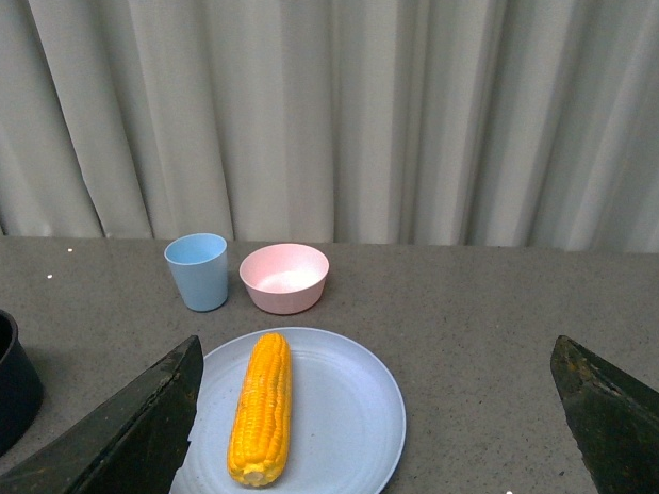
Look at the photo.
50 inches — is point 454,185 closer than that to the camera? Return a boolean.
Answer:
true
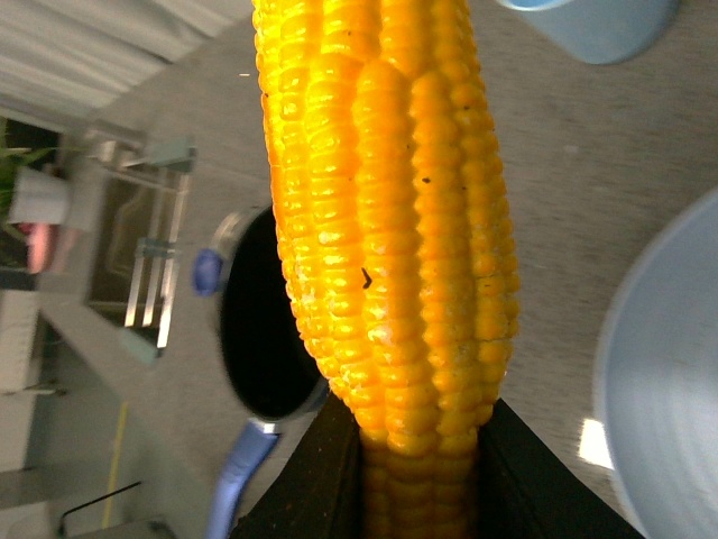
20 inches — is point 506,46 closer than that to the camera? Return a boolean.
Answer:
true
